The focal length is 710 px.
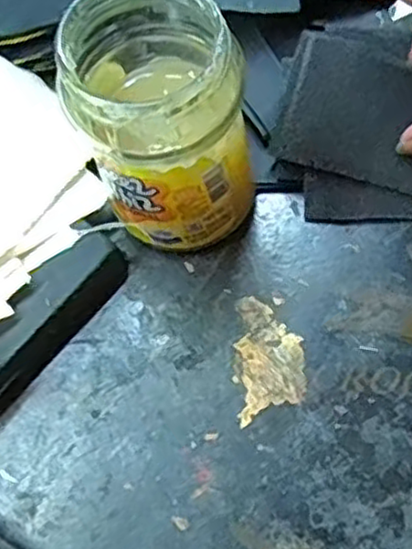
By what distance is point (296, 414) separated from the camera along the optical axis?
0.351m

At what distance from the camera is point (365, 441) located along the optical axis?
0.342 meters

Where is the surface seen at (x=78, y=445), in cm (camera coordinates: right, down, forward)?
(-6.2, 8.4, 35.9)

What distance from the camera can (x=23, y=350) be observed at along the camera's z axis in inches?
14.50

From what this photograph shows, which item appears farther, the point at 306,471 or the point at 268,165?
the point at 268,165

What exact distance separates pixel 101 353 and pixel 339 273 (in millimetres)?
131

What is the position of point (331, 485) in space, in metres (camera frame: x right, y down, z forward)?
(0.061, 0.102, 0.336)

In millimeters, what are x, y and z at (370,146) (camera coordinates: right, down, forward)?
(89, -69, 377)

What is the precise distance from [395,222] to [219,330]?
0.371 ft

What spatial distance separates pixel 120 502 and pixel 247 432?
69 mm

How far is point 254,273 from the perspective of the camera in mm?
384

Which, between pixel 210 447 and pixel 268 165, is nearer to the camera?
pixel 210 447

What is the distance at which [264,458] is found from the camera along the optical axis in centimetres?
34.5

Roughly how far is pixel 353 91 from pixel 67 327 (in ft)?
0.641

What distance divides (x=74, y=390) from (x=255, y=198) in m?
0.141

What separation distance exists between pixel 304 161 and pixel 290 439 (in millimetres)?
148

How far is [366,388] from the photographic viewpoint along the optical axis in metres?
0.351

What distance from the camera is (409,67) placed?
1.207ft

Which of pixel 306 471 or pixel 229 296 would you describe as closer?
pixel 306 471

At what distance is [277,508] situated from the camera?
1.101 ft

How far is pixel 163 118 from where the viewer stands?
0.930 ft
